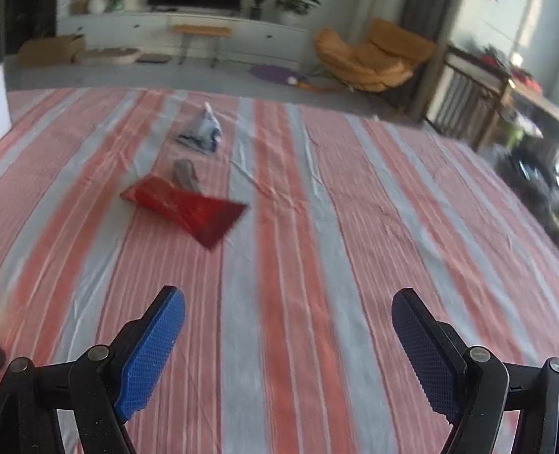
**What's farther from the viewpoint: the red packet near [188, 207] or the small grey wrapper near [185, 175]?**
The small grey wrapper

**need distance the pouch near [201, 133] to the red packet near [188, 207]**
6.4 inches

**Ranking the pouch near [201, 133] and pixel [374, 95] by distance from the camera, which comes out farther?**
Pixel [374, 95]

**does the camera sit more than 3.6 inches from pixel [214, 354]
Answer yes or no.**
Yes

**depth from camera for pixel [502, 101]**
52.6 inches

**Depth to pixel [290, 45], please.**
91.9 inches

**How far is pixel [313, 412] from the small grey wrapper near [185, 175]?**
8.9 inches

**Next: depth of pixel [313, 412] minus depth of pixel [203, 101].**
-10.9 inches

